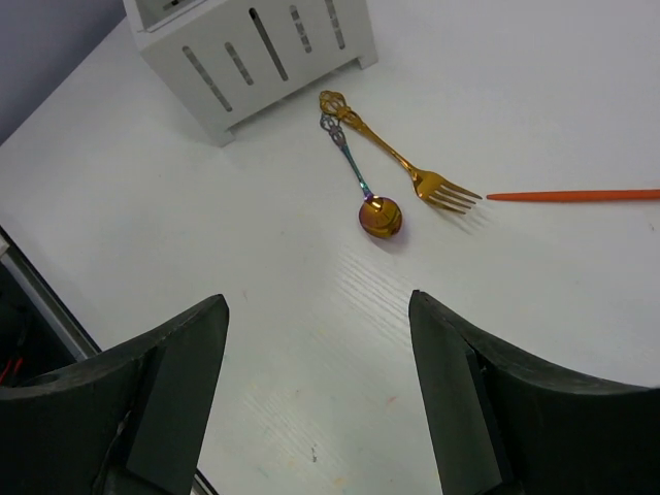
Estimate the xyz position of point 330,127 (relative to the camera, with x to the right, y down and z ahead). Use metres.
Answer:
(-0.001, -0.120, 0.399)

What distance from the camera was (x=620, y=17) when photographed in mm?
362

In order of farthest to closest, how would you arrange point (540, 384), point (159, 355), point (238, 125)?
point (238, 125) → point (159, 355) → point (540, 384)

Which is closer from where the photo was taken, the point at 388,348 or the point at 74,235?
the point at 388,348

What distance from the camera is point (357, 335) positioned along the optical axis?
0.319m

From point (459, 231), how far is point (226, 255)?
20.8 cm

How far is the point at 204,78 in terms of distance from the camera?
354 mm

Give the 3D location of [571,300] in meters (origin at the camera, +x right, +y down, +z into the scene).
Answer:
(0.171, 0.036, 0.288)

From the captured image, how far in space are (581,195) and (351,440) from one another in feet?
0.827

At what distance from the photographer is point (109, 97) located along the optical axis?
51.0cm

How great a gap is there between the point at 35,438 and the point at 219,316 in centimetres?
8.3

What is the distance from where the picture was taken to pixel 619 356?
26.8 cm

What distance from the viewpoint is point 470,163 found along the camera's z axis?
34.7 centimetres

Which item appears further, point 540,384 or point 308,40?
point 308,40

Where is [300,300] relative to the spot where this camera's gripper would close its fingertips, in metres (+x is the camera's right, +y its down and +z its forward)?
(-0.021, 0.023, 0.193)

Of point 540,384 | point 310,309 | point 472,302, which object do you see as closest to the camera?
point 540,384

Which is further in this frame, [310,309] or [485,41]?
[485,41]

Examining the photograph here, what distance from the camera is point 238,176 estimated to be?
0.408 m

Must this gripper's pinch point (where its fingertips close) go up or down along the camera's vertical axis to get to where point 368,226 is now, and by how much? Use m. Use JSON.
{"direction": "up", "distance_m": 0.039}

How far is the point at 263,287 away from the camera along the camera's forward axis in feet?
1.169

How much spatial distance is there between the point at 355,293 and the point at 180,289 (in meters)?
0.166

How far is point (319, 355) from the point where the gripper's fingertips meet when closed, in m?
0.183

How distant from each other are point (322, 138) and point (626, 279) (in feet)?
0.910

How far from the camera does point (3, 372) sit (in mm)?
376

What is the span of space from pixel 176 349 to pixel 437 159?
306 millimetres

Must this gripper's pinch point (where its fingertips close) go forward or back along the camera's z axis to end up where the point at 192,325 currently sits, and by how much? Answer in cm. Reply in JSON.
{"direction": "back", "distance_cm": 3.6}

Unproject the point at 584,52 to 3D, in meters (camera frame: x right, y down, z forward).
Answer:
(0.224, -0.176, 0.358)
